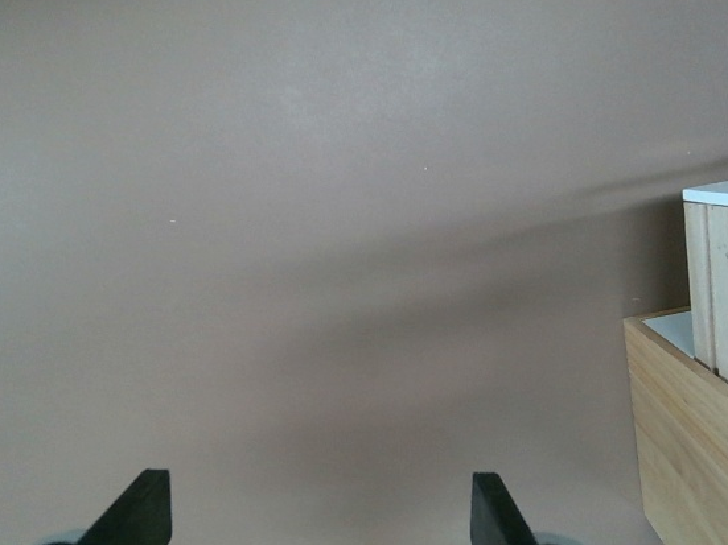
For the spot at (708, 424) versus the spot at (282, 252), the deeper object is the spot at (282, 252).
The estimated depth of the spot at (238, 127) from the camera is 20.9 inches.
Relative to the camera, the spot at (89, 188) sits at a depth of 21.7 inches.
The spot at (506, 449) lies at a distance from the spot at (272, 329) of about 12.1 inches.
